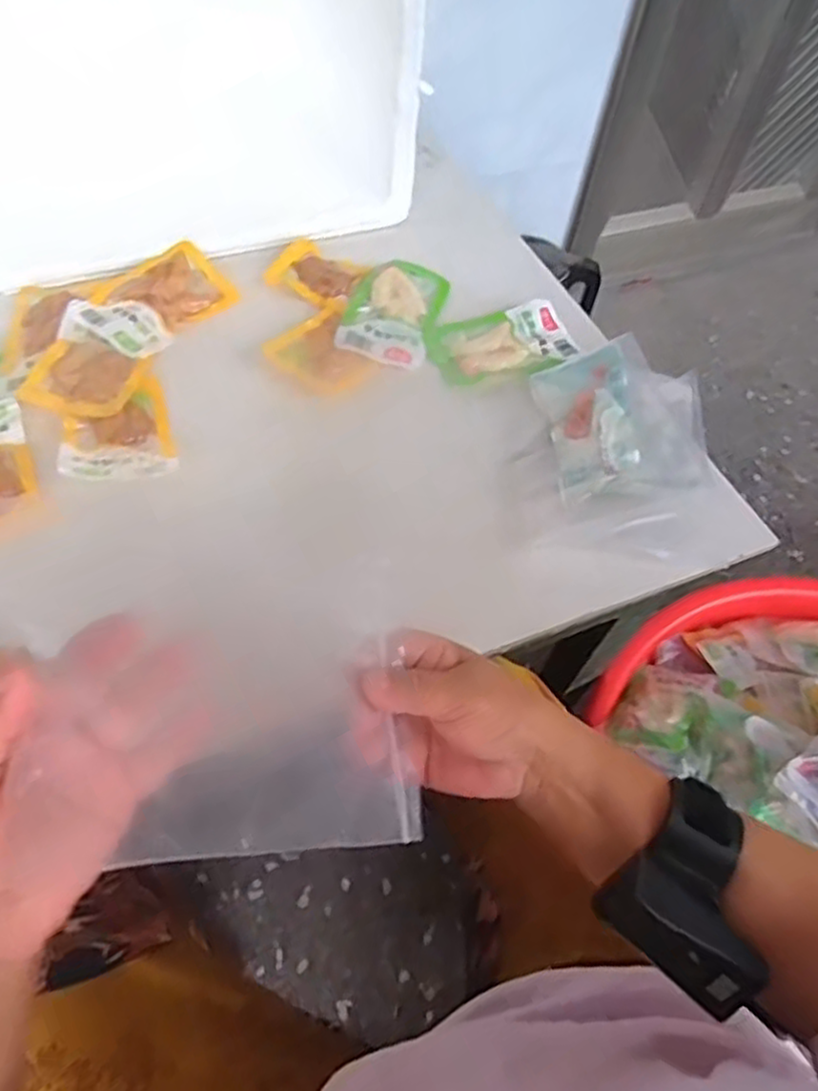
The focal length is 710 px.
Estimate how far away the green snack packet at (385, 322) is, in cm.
67.0
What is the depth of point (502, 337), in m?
0.653
